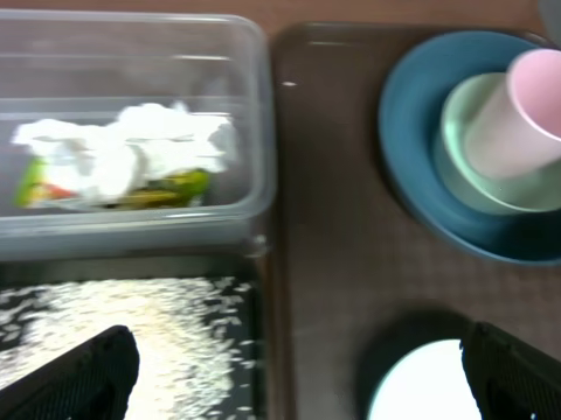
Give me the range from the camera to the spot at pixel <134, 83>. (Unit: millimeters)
Close to 294 mm.

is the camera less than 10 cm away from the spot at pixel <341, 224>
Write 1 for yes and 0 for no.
0

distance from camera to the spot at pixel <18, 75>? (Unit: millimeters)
The depth is 278 mm.

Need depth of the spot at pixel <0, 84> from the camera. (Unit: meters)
Somewhere near 0.288 m.

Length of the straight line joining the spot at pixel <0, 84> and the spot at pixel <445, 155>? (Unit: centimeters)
About 34.2 cm apart.

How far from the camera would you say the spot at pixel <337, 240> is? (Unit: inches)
Approximately 11.7 in.

